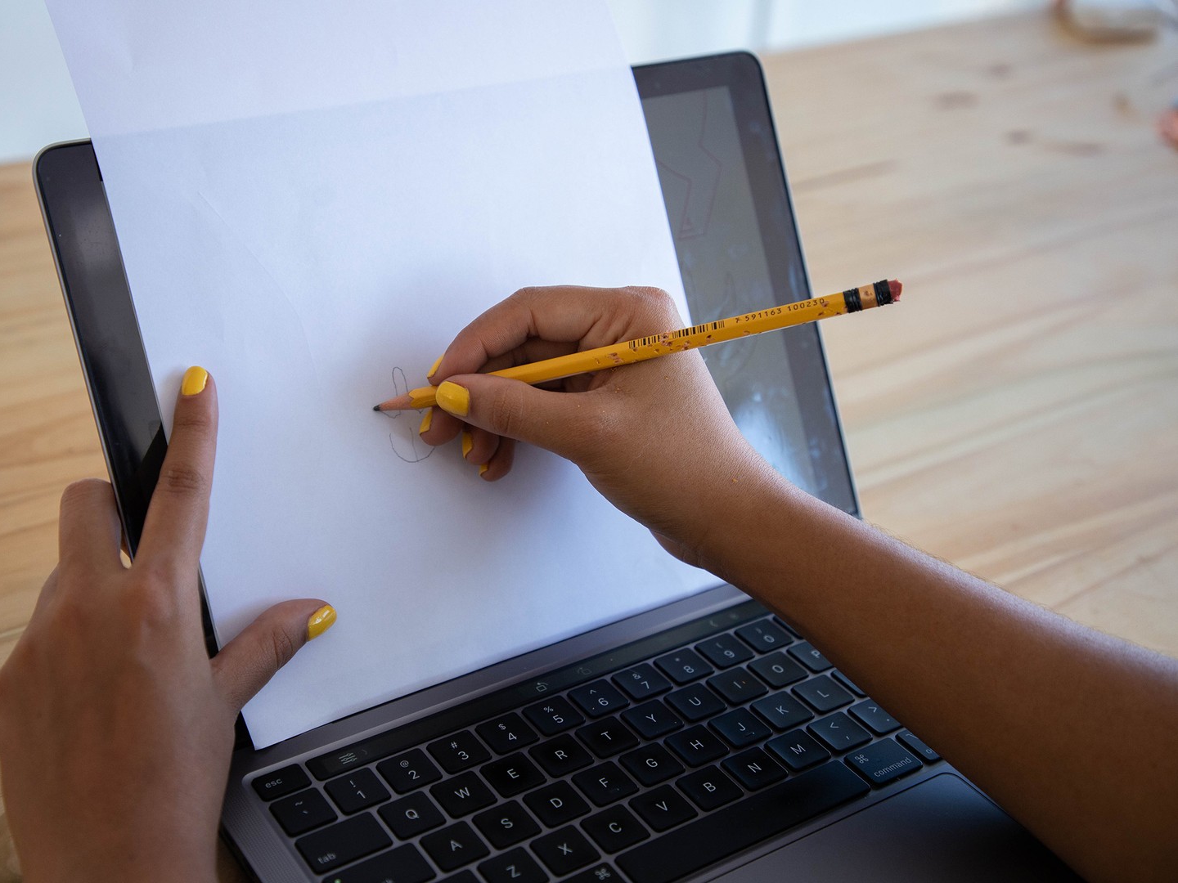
Query: What's the camera's distance to the laptop screen at column 748, row 275?
Result: Looks like 21.8 inches.
Query: Set the gripper width for the pencil at column 679, row 339: how wide is it?
Result: Around 0.3 inches across.
Query: What's the biggest dimension of the pencil at column 679, row 339?
Result: It measures roughly 7.2 inches.
Query: what depth is the pencil at column 679, row 339 at
Result: Somewhere near 17.8 inches.
Query: i need the depth for the black key at column 343, row 842
Result: The black key at column 343, row 842 sits about 15.8 inches away.
